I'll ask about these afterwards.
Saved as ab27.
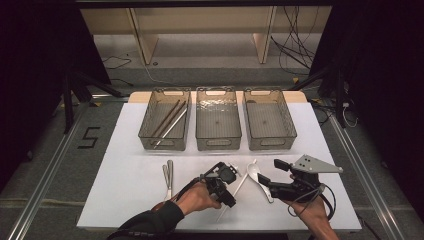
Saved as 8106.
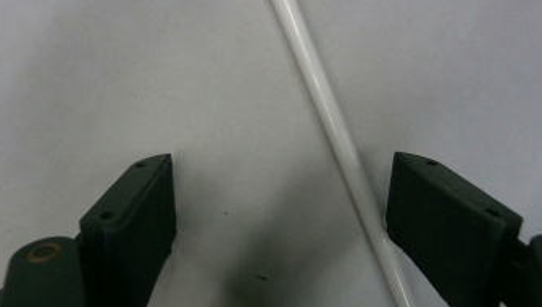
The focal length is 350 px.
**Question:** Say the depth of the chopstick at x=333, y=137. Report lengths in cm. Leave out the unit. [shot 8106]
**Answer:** 11.0

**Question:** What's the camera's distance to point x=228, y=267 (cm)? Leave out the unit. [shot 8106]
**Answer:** 10.7

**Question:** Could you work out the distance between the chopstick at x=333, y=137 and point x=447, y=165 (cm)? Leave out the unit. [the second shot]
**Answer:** 3.8

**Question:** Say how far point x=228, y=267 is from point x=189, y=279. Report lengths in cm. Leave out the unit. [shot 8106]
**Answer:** 1.2

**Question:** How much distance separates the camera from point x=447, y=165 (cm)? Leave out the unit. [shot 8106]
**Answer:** 11.4

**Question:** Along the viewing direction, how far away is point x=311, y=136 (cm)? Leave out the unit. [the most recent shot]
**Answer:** 10.9

